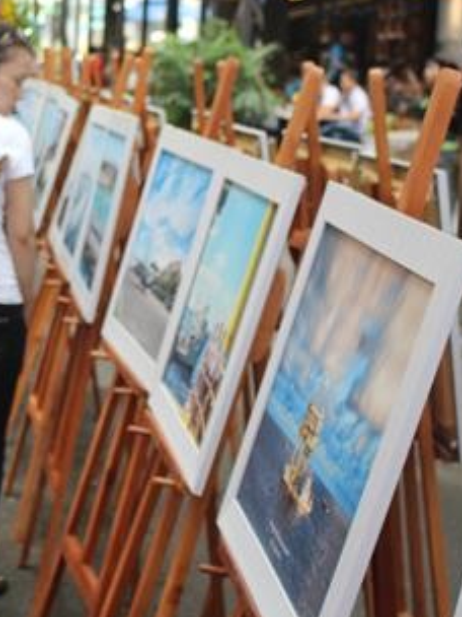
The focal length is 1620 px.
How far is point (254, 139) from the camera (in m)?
5.363
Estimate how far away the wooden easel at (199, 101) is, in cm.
550.0
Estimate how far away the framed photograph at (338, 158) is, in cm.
469.1
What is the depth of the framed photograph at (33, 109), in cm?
975.8
